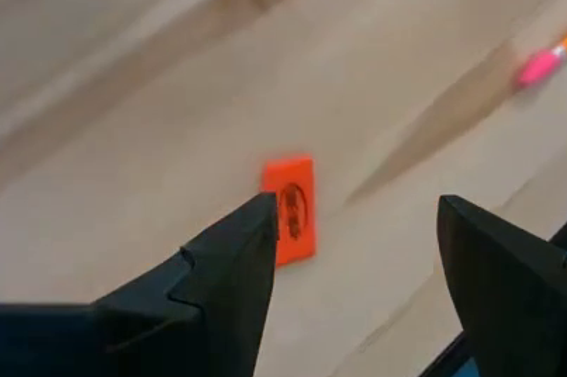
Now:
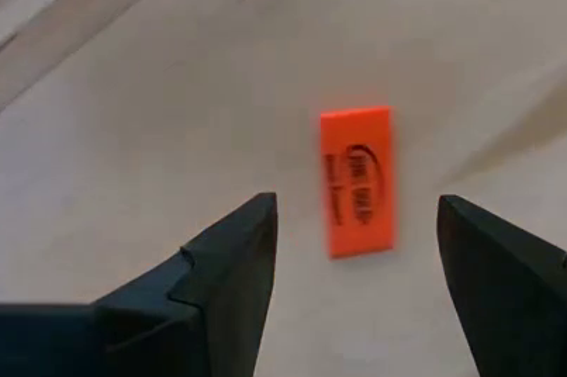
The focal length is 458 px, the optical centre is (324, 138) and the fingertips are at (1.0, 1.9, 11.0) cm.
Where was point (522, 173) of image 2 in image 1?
[389, 197]
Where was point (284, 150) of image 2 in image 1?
[237, 190]
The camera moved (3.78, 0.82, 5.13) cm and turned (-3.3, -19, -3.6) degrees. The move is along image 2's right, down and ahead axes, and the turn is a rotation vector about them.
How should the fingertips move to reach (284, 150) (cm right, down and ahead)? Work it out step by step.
In image 1: (237, 190)
Lens distortion: small
With the camera's turn undone = (237, 190) rotated by (3.3, 19, 3.6) degrees = (388, 162)
Disparity in x = 388 − 284 = 104 px
Pixels from centre = 388 − 324 = 64 px
Depth = (focal length × move right − pixels from centre × move ahead) / disparity = (458 × 3.78 − 64 × 5.13) / 104 = (1731.24 − 328.32) / 104 = 1402.92 / 104 = 13.5 cm
Right of the camera = (x − centre x) × depth / focal length = (284 − 324) × 13.5 / 458 = -1.2 cm
Down from the camera = (y − centre y) × depth / focal length = (150 − 138) × 13.5 / 458 = 0.4 cm
Offset = (right, down, depth) − fingertips = (-1.2, 0.4, 13.5) − (1.0, 1.9, 11.0) = (-2.2, -1.5, 2.5) cm
If I closed now, would that point be between the fingertips? no
